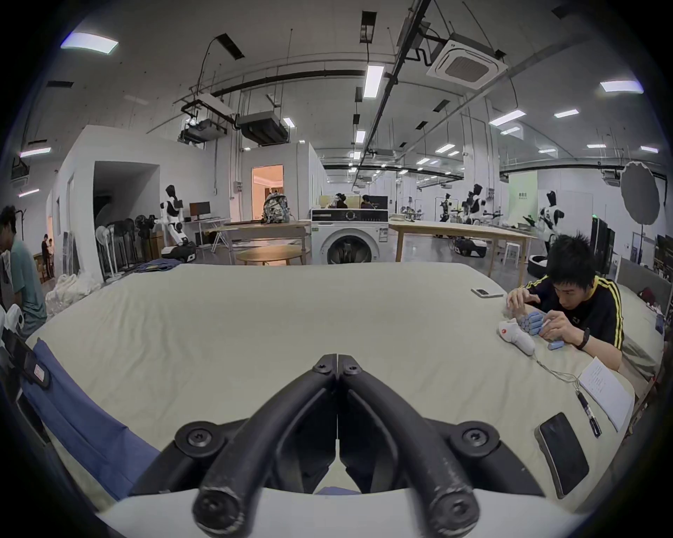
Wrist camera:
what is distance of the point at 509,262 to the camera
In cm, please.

318 centimeters.

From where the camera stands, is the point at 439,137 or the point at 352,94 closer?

The point at 352,94.

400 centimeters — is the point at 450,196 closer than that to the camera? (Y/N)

N.

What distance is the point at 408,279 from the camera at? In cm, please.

80 centimeters.

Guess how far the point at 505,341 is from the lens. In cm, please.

36 centimeters.

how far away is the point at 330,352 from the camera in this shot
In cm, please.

39 centimeters.

